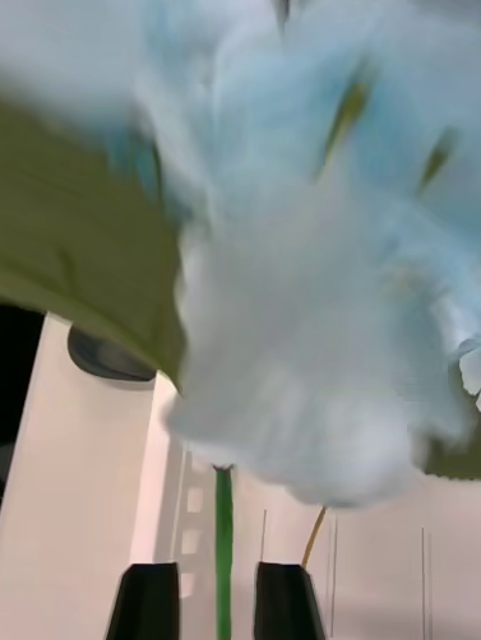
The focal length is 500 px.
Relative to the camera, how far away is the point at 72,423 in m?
0.440

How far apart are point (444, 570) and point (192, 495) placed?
16.9 cm

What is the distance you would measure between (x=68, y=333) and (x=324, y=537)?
27.9 cm

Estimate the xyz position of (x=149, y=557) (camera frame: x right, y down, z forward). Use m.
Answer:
(-0.052, 0.136, 0.279)

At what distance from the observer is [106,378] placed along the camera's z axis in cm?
44.4

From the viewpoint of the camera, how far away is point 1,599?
0.402 m

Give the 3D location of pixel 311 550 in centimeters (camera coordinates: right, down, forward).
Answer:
(4.9, 15.8, 34.1)

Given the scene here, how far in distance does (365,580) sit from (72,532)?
23.4 centimetres

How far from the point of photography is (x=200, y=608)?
0.325 metres

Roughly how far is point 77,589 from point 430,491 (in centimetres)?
27.9

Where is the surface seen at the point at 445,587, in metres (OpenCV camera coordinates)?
(0.129, 0.168, 0.314)

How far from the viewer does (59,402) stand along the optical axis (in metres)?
0.453

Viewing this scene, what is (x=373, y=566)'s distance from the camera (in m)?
0.328

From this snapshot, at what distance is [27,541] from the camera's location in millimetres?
413

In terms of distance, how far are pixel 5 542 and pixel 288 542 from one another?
0.823ft

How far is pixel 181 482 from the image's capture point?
31.8cm

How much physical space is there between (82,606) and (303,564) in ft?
0.593

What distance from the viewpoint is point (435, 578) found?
0.317 metres
